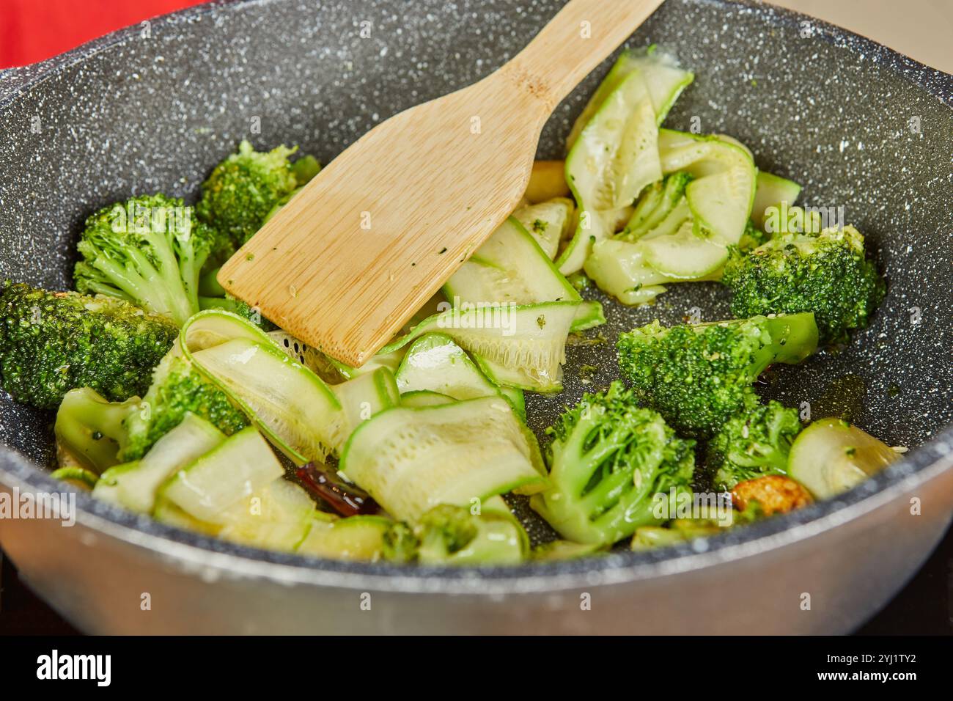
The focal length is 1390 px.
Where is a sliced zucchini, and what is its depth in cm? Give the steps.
Location: (441, 456)
Edge pixels: (340, 465), (536, 446)
Apparent size = sqrt((536 - 340)**2 + (465 - 446)**2) = 197 px
Actual size ~ 5.4 cm
Distance = focal length * actual size / apparent size = 1390 * 5.4 / 197 = 38.1 cm
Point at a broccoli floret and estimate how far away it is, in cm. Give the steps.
Location: (709, 366)
Edge pixels: (633, 386), (816, 338)
Apparent size = sqrt((816 - 633)**2 + (386 - 338)**2) = 189 px
Actual size ~ 5.7 cm
Distance = focal length * actual size / apparent size = 1390 * 5.7 / 189 = 41.9 cm
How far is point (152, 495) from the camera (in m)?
0.362
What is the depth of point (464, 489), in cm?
36.8
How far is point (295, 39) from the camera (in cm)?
50.3
